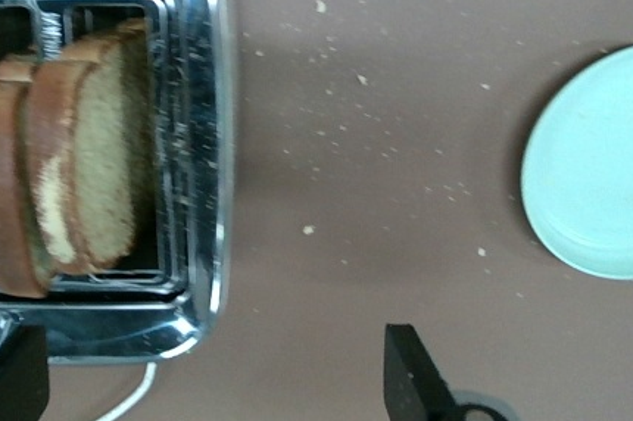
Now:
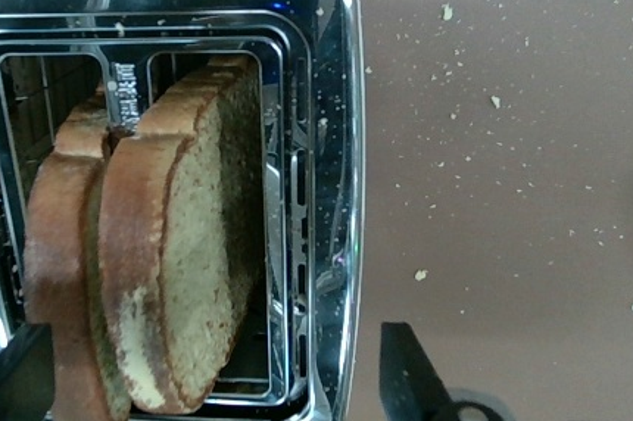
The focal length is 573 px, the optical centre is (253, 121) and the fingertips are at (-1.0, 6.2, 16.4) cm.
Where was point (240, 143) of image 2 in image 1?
[140, 86]
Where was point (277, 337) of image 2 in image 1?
[165, 230]
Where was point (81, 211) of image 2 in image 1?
[14, 110]
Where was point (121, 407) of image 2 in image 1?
[44, 274]
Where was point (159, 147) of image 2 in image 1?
[72, 65]
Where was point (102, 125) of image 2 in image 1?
[31, 61]
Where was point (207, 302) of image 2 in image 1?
[110, 196]
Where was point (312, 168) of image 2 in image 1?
[187, 93]
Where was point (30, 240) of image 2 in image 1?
out of view
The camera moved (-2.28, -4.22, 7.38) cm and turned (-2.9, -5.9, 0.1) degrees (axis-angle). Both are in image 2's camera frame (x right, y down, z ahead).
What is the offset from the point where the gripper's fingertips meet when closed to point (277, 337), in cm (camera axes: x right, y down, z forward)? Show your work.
Match in image 1: (165, 230)
Lens distortion: small
With the camera's turn undone = (165, 230) rotated by (2.9, 5.9, -0.1) degrees = (225, 199)
Parallax in y = 199 - 337 = -138 px
Pixels from centre = 199 - 121 = 78 px
Depth = (focal length * move down - pixels from centre * move ahead) / parallax = (573 * (-4.22) - 78 * 7.38) / (-138) = (-2418.06 - 575.64) / (-138) = -2993.7 / (-138) = 21.7 cm
Right of the camera = (x - centre x) * depth / focal length = (277 - 253) * 21.7 / 573 = 0.9 cm
Down from the camera = (y - centre y) * depth / focal length = (337 - 121) * 21.7 / 573 = 8.2 cm
Offset = (right, down, depth) - fingertips = (0.9, 8.2, 21.7) - (-1.0, 6.2, 16.4) = (1.9, 2.0, 5.3) cm
Between the fingers? no
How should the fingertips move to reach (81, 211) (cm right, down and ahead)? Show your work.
Match in image 1: (14, 110)
Lens distortion: small
With the camera's turn undone = (14, 110) rotated by (2.9, 5.9, -0.1) degrees = (80, 82)
Parallax in y = 82 - 211 = -129 px
Pixels from centre = 82 - 121 = -39 px
Depth = (focal length * move down - pixels from centre * move ahead) / parallax = (573 * (-4.22) - (-39) * 7.38) / (-129) = (-2418.06 - (-287.82)) / (-129) = -2130.24 / (-129) = 16.5 cm
Right of the camera = (x - centre x) * depth / focal length = (81 - 253) * 16.5 / 573 = -5.0 cm
Down from the camera = (y - centre y) * depth / focal length = (211 - 121) * 16.5 / 573 = 2.6 cm
Offset = (right, down, depth) - fingertips = (-5.0, 2.6, 16.5) - (-1.0, 6.2, 16.4) = (-4.0, -3.6, 0.1) cm
Between the fingers? no
